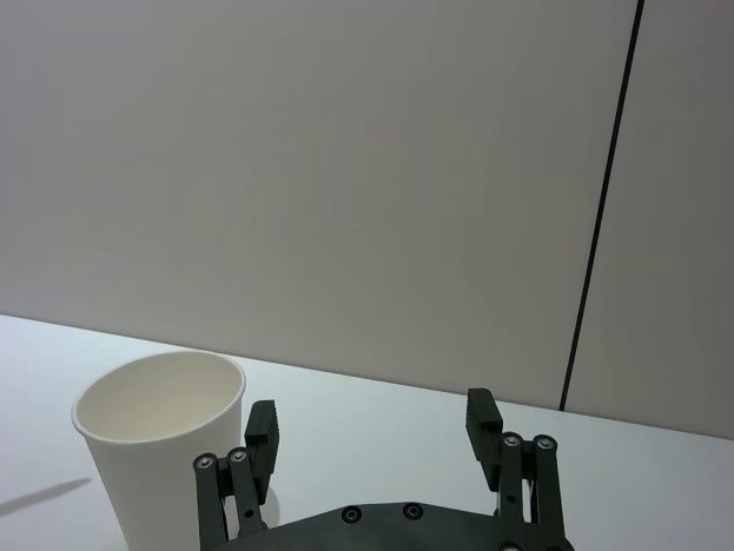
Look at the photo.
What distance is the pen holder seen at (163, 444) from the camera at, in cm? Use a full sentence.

The pen holder seen at (163, 444) sits 22 centimeters from the camera.

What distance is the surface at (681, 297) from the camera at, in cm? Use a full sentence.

The surface at (681, 297) sits 37 centimeters from the camera.

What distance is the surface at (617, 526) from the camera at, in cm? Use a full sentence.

The surface at (617, 526) sits 31 centimeters from the camera.

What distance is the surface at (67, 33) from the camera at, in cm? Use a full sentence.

The surface at (67, 33) sits 42 centimeters from the camera.

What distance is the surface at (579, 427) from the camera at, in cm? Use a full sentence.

The surface at (579, 427) sits 40 centimeters from the camera.

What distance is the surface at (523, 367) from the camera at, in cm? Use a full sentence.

The surface at (523, 367) sits 43 centimeters from the camera.

